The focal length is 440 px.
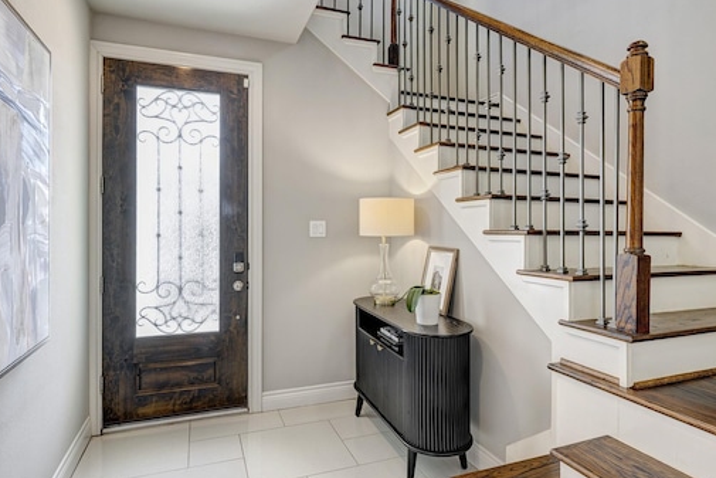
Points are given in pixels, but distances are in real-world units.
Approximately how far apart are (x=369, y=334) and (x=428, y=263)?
0.59 metres

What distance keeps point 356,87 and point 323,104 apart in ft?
0.96

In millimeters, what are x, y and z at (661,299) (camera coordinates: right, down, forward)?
(1349, 270, 1942)

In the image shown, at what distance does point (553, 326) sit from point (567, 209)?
0.81m

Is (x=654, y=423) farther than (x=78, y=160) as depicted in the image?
No

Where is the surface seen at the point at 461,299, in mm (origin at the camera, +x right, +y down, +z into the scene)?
(598, 351, 2541)

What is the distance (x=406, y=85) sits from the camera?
3502 millimetres

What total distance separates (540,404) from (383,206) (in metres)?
1.43

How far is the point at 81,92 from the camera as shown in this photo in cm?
251

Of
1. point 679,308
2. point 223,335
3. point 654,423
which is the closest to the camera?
point 654,423

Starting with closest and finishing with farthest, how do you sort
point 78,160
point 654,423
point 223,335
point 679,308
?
point 654,423
point 679,308
point 78,160
point 223,335

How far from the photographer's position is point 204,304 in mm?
2921

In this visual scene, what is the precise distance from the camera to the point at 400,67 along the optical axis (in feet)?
11.1

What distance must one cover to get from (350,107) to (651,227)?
6.88ft

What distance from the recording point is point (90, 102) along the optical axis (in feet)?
8.73

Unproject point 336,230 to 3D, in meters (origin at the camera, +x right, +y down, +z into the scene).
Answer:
(-0.16, -0.06, 3.23)

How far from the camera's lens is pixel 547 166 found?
285cm

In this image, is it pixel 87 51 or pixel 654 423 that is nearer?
pixel 654 423

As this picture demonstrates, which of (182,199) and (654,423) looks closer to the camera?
(654,423)

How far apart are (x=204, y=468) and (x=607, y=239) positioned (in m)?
2.35

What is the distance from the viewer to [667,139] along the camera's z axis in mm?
2398

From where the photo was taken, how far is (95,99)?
268 cm

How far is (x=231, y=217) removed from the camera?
9.72 feet
